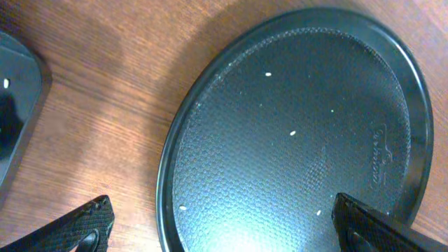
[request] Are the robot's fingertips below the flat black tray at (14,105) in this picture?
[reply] yes
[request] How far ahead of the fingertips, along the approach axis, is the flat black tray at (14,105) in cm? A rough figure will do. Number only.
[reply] 8
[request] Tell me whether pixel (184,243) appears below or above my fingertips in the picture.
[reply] below
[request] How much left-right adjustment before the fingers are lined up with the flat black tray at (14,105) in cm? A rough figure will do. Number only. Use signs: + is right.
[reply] -15
